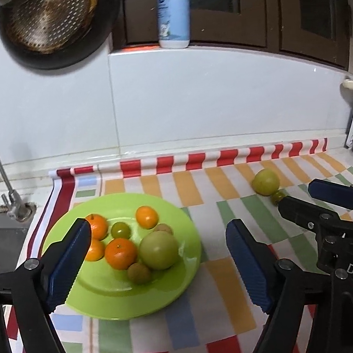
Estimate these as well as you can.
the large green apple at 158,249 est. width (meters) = 0.050
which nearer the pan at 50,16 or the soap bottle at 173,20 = pan
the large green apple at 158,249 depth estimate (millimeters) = 235
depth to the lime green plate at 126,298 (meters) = 0.209
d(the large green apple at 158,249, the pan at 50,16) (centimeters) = 37.2
